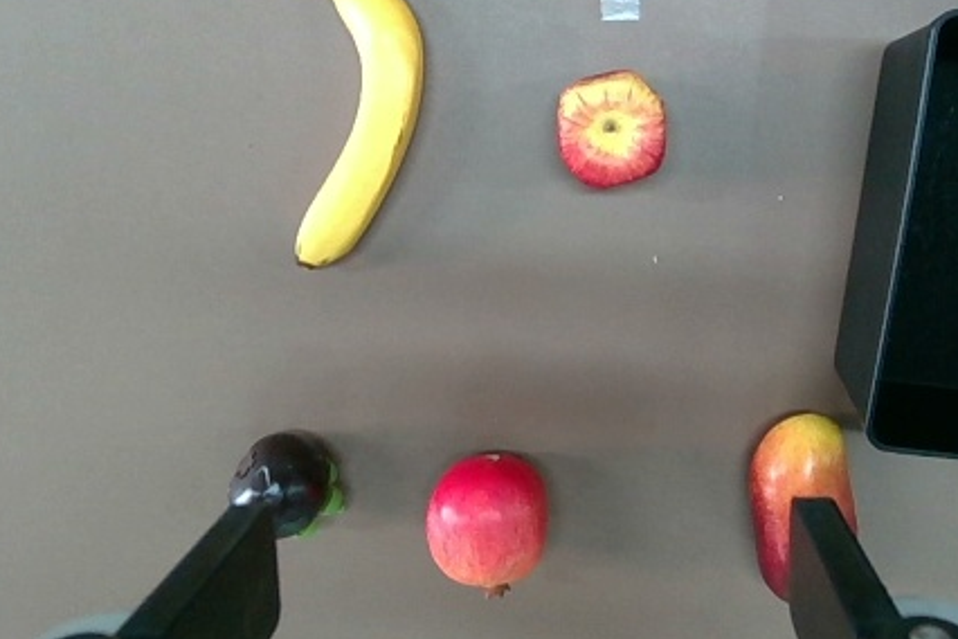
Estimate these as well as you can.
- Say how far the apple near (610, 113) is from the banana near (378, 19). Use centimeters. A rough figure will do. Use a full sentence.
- The direct distance between the apple near (610, 113) and the banana near (378, 19) works out to 15cm.
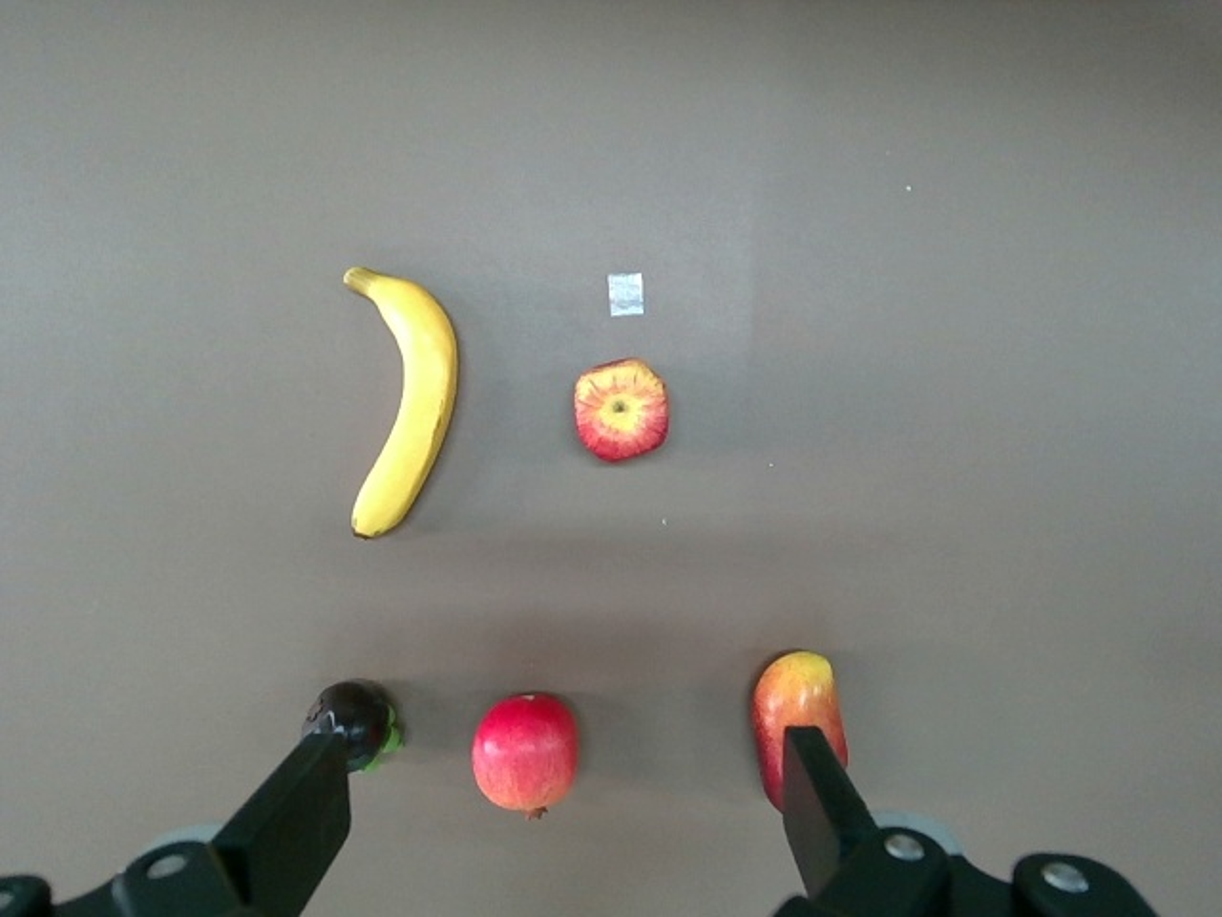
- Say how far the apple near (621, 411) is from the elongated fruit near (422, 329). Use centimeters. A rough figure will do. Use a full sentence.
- The direct distance between the apple near (621, 411) and the elongated fruit near (422, 329) works out to 15cm.
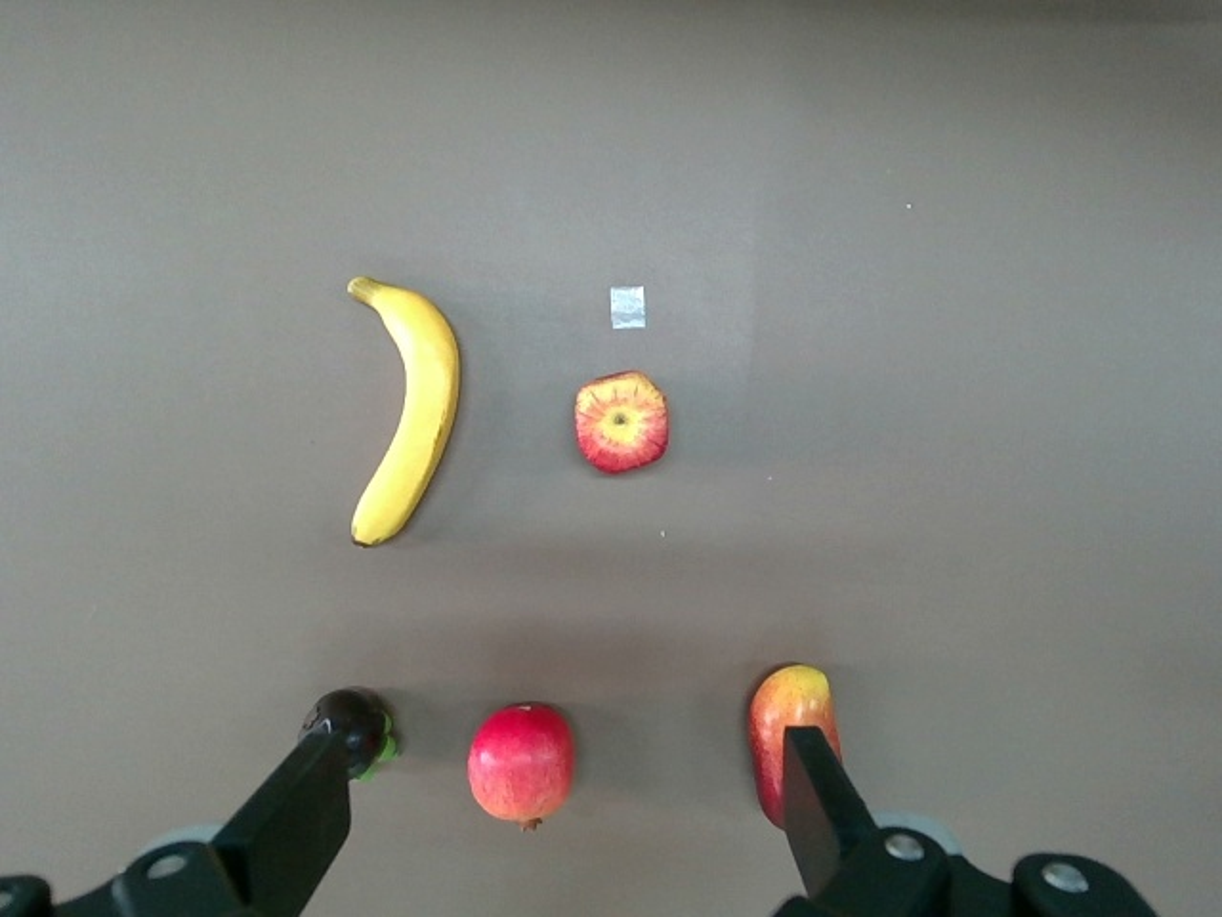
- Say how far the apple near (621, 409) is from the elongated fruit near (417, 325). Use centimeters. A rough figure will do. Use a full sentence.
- The direct distance between the apple near (621, 409) and the elongated fruit near (417, 325) works out to 16cm.
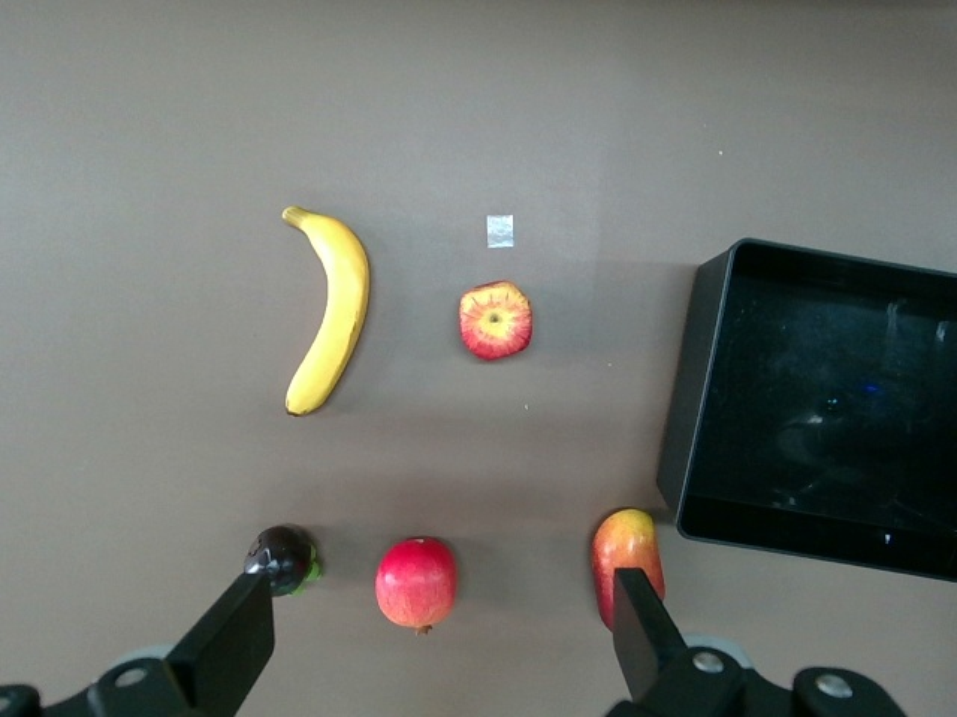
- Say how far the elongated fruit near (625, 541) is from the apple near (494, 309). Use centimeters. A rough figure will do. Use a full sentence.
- The direct distance between the elongated fruit near (625, 541) and the apple near (494, 309) works out to 24cm.
